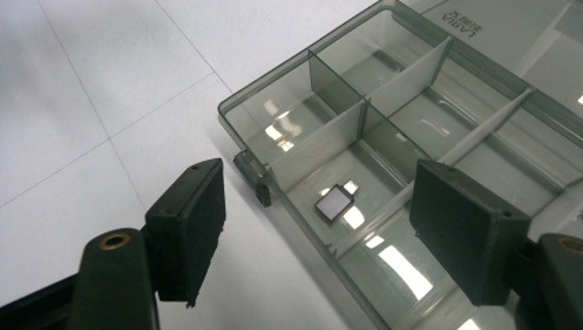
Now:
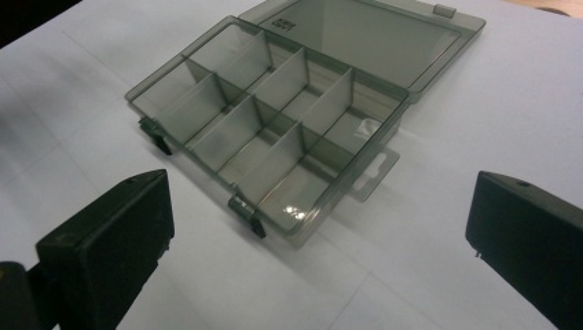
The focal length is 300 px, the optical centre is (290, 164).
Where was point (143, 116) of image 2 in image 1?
[244, 147]
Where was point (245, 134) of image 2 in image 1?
[396, 207]
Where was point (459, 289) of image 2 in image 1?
out of view
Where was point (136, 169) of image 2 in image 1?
hidden
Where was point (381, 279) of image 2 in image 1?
out of view
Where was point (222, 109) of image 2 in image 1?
[349, 143]
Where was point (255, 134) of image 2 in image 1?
[404, 203]
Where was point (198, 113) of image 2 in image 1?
[321, 151]
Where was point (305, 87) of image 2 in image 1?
[485, 136]
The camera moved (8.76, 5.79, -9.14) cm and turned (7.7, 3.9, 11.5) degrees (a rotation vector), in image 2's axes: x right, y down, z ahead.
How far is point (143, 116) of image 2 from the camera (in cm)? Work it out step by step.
Match in image 1: (244, 147)
Lens distortion: small
With the camera's turn undone = (244, 147) rotated by (-7.7, -3.9, -11.5) degrees = (224, 199)
Shift in y = 199 - 116 = 83 px
Pixels from centre = 199 - 164 = 35 px
Depth = (focal length · move down - pixels from centre · move ahead) / shift = (300 · 5.79 - 35 · (-9.14)) / 83 = (1737 - (-319.9)) / 83 = 2056.9 / 83 = 24.8 cm
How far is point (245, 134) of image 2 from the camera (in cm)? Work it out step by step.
Match in image 1: (396, 207)
Lens distortion: small
With the camera's turn undone = (396, 207) rotated by (-7.7, -3.9, -11.5) degrees = (386, 227)
Shift in x = 386 - 245 = 141 px
Pixels from centre = 386 - 290 = 96 px
Depth = (focal length · move right - pixels from centre · move ahead) / shift = (300 · 8.76 - 96 · (-9.14)) / 141 = (2628 - (-877.44)) / 141 = 3505.44 / 141 = 24.9 cm
